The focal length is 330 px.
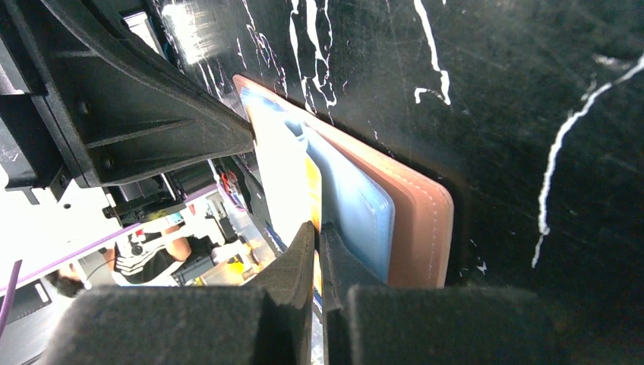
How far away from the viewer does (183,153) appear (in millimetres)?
179

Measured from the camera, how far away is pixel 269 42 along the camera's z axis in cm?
13.5

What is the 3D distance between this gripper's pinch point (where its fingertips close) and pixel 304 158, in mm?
35

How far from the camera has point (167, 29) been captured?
0.346 metres

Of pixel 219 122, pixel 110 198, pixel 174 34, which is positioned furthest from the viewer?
pixel 110 198

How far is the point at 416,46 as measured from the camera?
0.069 m

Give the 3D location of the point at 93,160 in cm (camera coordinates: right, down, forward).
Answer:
(-10.7, -1.2, 15.3)

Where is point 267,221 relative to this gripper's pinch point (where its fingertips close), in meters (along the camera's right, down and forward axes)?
(-0.061, 0.022, 0.227)

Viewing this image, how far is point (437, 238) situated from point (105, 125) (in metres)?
0.157

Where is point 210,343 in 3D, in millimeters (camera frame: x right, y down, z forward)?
(-10, 14, 30)

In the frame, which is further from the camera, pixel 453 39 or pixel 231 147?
pixel 231 147

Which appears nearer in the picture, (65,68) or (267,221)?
(65,68)

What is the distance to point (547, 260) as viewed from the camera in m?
0.065

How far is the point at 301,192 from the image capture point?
15.0 cm

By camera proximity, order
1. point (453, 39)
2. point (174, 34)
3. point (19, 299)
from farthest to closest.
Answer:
point (19, 299), point (174, 34), point (453, 39)

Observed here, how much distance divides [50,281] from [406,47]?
1.119 metres

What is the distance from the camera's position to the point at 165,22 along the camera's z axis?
33.7 centimetres

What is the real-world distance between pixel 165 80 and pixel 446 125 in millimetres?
132

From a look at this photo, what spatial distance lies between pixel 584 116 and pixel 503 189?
0.072 ft

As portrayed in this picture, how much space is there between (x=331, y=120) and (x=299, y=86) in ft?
0.072

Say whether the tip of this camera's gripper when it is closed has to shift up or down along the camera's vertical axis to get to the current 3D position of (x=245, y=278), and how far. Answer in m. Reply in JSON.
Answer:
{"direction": "down", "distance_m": 0.205}

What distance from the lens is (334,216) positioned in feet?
0.429

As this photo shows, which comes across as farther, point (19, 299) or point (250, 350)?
point (19, 299)

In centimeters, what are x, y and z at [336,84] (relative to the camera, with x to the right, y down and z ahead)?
(0.4, -3.2, 10.4)

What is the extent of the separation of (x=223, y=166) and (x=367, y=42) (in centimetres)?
37.9

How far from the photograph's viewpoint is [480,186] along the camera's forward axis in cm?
7.2

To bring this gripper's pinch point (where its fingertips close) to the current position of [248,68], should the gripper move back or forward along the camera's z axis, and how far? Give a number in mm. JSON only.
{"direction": "forward", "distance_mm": 23}
